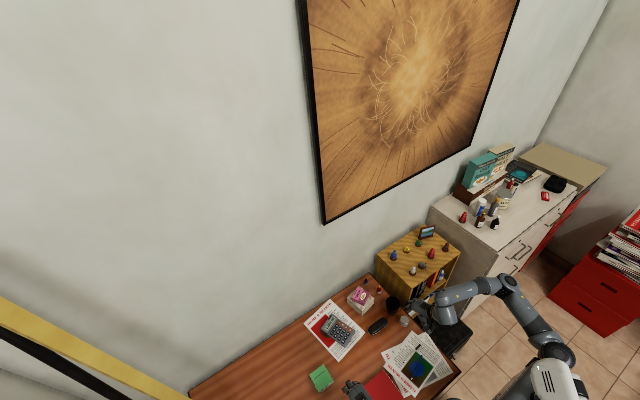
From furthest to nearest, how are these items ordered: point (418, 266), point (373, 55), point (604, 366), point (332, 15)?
point (604, 366), point (418, 266), point (373, 55), point (332, 15)

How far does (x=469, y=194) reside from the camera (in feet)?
5.83

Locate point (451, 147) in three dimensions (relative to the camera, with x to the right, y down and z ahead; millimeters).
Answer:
(732, -292, 1555)

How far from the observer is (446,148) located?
153.0 centimetres

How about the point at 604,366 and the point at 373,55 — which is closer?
the point at 373,55

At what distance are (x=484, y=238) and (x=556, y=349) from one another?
70.1 cm

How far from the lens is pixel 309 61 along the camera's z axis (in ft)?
2.64

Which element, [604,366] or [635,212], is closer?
[635,212]

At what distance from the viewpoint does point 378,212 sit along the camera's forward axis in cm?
155.4

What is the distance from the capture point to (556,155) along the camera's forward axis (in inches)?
83.34

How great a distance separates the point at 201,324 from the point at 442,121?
1467 millimetres

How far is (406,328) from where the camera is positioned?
1.59 metres

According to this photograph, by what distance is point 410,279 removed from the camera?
1.64 metres

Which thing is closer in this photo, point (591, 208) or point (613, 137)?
point (613, 137)

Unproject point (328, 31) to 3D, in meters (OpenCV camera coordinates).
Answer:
(0.024, -0.478, 0.792)

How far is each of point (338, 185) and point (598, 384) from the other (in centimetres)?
240.4

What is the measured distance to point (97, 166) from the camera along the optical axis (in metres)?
0.68

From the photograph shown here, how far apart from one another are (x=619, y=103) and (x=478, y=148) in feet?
3.19

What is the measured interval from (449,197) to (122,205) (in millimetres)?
1818

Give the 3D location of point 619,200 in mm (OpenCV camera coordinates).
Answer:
(2180, 4, 2032)

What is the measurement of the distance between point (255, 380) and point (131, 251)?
101.9cm

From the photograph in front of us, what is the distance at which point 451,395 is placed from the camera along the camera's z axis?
6.408 feet

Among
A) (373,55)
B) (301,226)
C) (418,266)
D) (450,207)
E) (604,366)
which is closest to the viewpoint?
(373,55)
